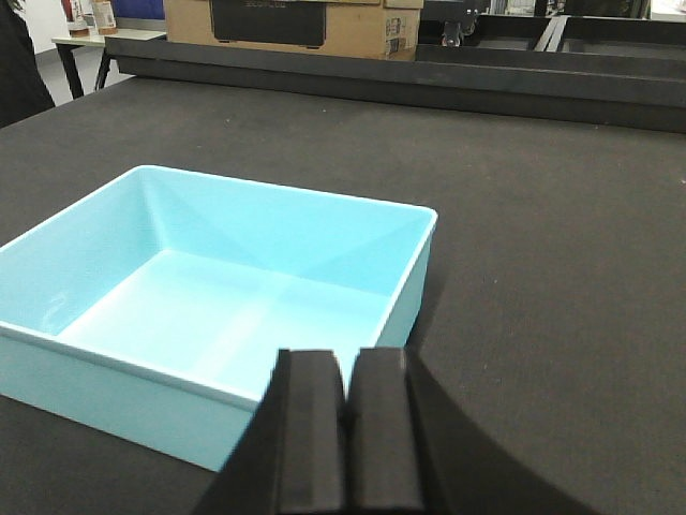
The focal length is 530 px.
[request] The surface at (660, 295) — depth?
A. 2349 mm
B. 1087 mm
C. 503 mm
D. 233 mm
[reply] C
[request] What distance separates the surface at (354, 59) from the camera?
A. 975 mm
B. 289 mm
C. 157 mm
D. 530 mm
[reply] A
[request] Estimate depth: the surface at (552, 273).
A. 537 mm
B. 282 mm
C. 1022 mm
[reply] A
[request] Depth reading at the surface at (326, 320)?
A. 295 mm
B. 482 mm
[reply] B
